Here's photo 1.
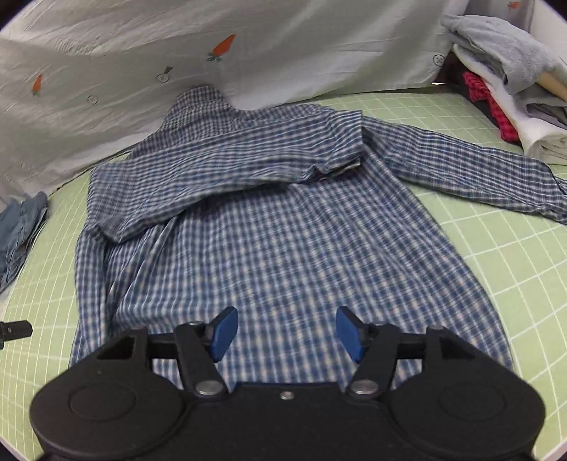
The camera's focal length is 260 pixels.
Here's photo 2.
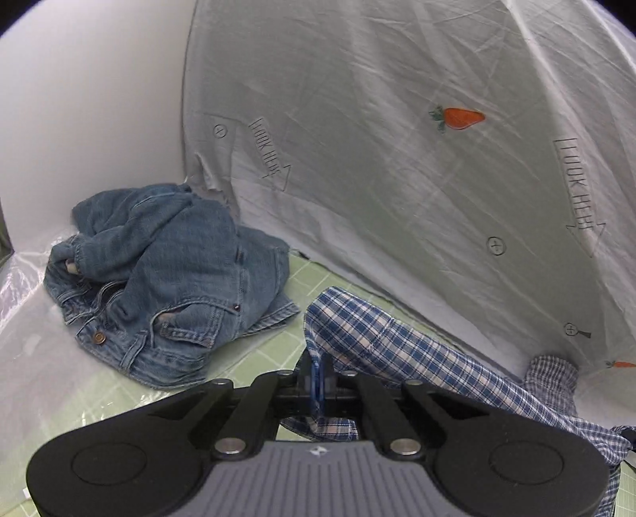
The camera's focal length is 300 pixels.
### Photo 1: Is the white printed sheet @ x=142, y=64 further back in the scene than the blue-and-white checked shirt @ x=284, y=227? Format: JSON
{"answer": true}

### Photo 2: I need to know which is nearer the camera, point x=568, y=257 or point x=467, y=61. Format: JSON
{"answer": "point x=467, y=61"}

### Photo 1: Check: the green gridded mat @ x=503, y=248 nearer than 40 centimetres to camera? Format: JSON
{"answer": true}

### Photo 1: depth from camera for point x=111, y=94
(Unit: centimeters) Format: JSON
{"answer_cm": 41.5}

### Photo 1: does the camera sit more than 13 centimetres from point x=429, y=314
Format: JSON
{"answer": true}

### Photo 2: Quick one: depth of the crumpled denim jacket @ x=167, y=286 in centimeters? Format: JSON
{"answer_cm": 30.2}

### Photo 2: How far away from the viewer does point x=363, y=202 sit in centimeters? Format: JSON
{"answer_cm": 43.7}

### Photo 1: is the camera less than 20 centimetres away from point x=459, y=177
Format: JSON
{"answer": false}

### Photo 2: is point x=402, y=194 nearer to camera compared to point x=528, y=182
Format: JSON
{"answer": false}

